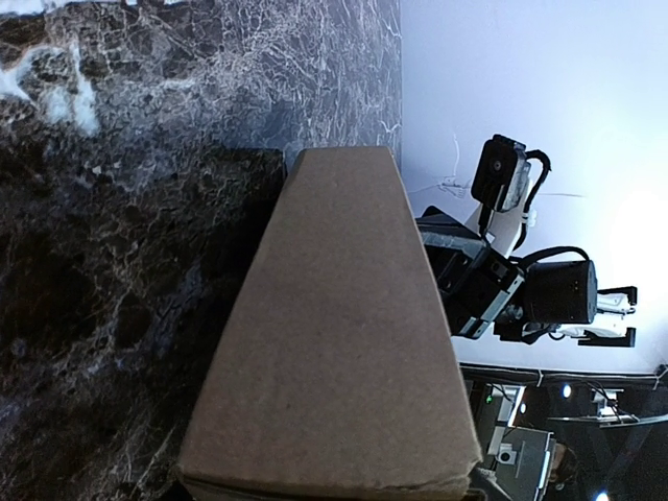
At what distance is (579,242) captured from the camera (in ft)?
2.039

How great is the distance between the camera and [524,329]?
329 mm

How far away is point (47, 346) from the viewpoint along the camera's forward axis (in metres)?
0.071

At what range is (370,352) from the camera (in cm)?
8.0

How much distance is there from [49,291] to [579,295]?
32.7cm

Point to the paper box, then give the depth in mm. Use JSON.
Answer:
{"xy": [334, 344], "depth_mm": 82}

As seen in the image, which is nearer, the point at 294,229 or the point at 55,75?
the point at 55,75

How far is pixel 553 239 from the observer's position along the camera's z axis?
0.642m

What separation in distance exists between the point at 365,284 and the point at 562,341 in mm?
802

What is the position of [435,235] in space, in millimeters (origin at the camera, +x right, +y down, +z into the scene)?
(71, -11, 223)

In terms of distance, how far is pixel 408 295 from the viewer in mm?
95

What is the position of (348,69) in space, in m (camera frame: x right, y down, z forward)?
(0.020, -0.161, 0.288)

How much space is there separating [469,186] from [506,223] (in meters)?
0.472

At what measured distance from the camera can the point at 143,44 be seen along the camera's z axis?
90mm

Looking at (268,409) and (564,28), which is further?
(564,28)

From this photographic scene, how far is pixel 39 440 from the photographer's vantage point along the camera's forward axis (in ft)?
0.213

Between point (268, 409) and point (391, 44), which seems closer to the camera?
point (268, 409)

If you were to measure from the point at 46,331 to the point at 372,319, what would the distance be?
8.5cm
